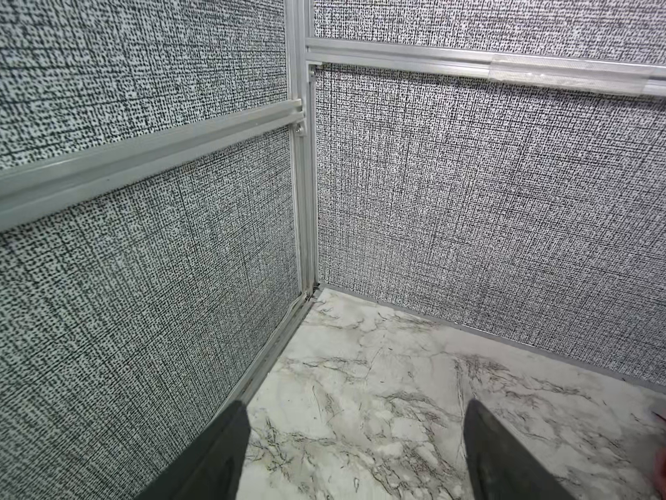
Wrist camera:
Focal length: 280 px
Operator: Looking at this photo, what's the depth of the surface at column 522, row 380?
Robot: 509 mm
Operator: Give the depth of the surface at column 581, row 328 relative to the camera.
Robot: 535 mm
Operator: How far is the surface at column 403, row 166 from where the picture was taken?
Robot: 535 mm
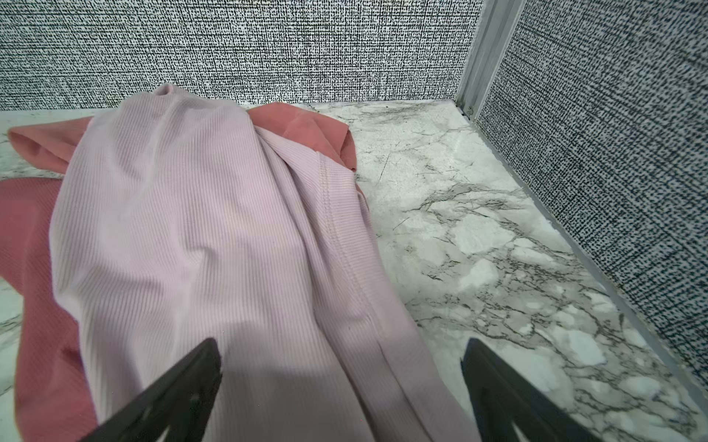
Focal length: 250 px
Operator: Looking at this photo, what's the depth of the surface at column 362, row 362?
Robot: 119 mm
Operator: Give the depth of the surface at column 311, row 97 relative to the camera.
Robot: 424 mm
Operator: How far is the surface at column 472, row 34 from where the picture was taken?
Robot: 389 mm
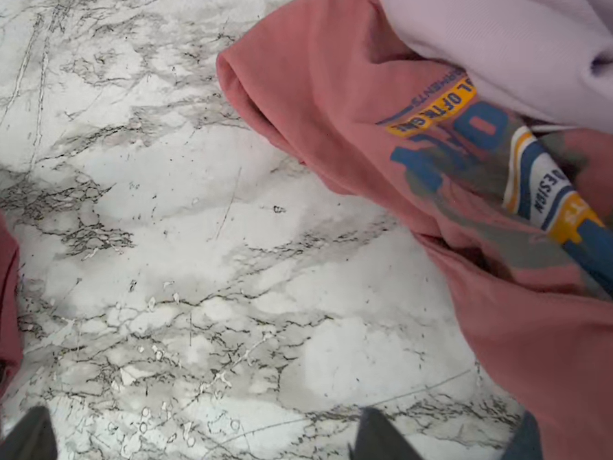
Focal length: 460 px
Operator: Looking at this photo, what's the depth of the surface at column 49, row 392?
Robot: 304 mm
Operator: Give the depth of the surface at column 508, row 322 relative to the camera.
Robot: 200 mm
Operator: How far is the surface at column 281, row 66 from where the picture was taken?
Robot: 299 mm
